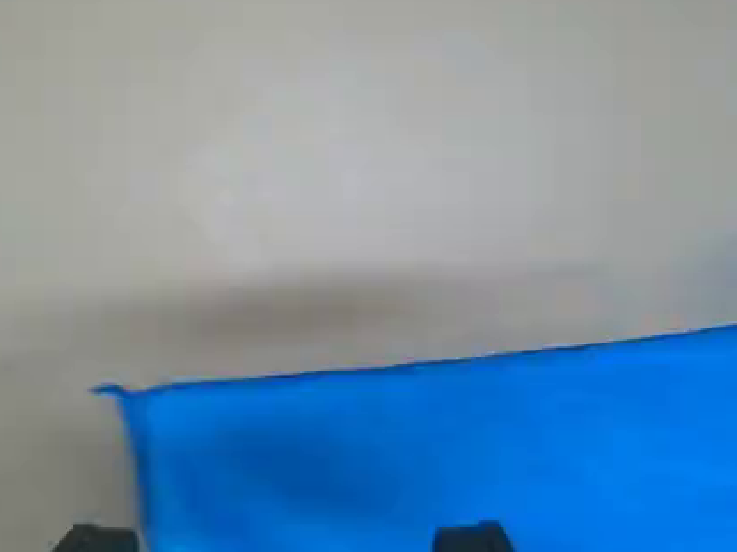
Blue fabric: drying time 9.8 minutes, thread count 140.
1. Estimate the distance between the camera and the surface at x=657, y=336. Round it.
14in.
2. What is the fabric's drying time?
9.8 minutes
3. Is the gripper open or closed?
It is open.
4. i need the depth for the surface at x=446, y=473
Round it.
13in.
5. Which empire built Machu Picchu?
The Inca Empire
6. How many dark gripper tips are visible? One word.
Two
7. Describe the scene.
A bright blue piece of fabric lies on a plain, pale greyish surface, with one of its corners in view. Two dark gripper tips show at the bottom edge, set well apart. The picture is somewhat blurry, with soft shading on the surface.
